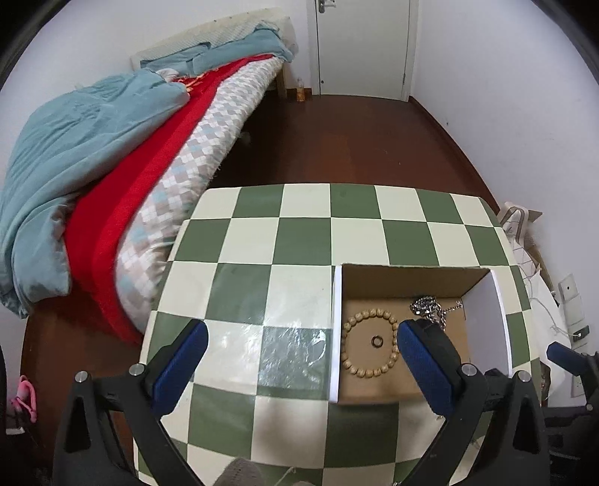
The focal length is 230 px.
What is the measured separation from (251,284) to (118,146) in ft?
1.668

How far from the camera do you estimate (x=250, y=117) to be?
5.060 ft

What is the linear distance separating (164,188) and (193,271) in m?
0.212

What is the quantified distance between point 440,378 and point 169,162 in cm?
54.8

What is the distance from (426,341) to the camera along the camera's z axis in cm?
8.1

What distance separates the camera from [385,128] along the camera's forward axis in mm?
1366

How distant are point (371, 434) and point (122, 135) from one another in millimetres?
758

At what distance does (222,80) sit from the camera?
30.89 inches

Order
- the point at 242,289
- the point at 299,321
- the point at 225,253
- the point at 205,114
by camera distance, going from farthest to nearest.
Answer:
the point at 205,114
the point at 225,253
the point at 242,289
the point at 299,321

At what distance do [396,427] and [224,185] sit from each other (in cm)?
114.9

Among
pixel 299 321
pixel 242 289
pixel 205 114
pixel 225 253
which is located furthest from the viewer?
pixel 205 114

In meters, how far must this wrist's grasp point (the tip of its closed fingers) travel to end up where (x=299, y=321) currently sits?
0.124

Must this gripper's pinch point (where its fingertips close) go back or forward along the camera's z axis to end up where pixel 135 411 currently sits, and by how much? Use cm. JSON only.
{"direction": "back", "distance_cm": 8.9}

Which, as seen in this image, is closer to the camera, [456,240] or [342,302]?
[342,302]

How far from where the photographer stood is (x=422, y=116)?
4.997ft

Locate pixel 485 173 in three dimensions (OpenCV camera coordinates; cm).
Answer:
(99.4, -43.5, 89.2)

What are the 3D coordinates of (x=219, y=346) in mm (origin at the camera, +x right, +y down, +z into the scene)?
(-94, 106, 234)

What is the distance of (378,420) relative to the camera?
179mm

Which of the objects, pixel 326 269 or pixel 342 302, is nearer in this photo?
pixel 342 302

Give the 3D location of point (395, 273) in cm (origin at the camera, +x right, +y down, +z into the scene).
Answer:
(8.9, 1.9, 20.7)

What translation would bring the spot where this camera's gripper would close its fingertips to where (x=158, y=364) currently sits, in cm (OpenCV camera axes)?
(-5.4, 0.7, -6.4)

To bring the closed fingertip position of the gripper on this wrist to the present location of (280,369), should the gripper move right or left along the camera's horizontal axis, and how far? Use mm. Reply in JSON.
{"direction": "left", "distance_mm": 22}

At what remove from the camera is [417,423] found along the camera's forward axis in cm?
17.0

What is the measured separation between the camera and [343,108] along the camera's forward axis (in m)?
1.564

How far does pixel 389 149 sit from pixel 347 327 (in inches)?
50.58

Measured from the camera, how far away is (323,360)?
8.73 inches

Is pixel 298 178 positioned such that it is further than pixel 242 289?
Yes
